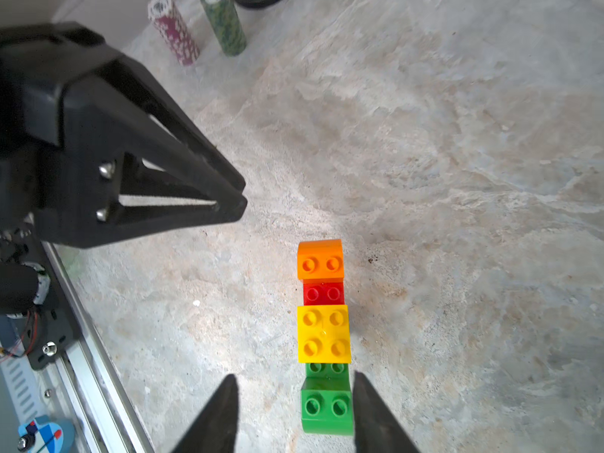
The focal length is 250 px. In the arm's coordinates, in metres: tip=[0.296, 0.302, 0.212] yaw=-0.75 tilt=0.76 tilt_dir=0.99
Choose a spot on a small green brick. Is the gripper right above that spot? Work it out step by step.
Small green brick: at (327, 406)
Spot straight below the gripper: (308, 360)
Offset right in the image: about 0.011 m
Offset up in the image: about -0.025 m
Image right, in the arm's axes = (cos(yaw), sin(yaw)) = (cos(-0.75), sin(-0.75)) = (0.732, -0.682)
Image up, in the arm's axes = (-sin(yaw), cos(yaw)) = (0.682, 0.732)
Move = offset right * image right + offset up * image up = 0.011 * (0.732, -0.682) + (-0.025) * (0.682, 0.732) = (-0.009, -0.026) m
Goal = tip + move = (0.296, 0.302) + (-0.009, -0.026) = (0.287, 0.276) m
Distance to move = sqrt((-0.009)^2 + (-0.026)^2) = 0.028 m
Lined up (within 0.02 m)? 0.028 >= 0.02, so no
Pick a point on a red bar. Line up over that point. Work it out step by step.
Red bar: at (323, 293)
Spot straight below the gripper: (308, 360)
Offset right in the image: about 0.010 m
Offset up in the image: about 0.038 m
Image right, in the arm's axes = (cos(yaw), sin(yaw)) = (cos(-0.75), sin(-0.75)) = (0.732, -0.682)
Image up, in the arm's axes = (-sin(yaw), cos(yaw)) = (0.682, 0.732)
Move = offset right * image right + offset up * image up = 0.010 * (0.732, -0.682) + 0.038 * (0.682, 0.732) = (0.033, 0.021) m
Goal = tip + move = (0.296, 0.302) + (0.033, 0.021) = (0.329, 0.323) m
Distance to move = sqrt(0.033^2 + 0.021^2) = 0.039 m
Lined up before moving (within 0.02 m)? 0.039 >= 0.02, so no
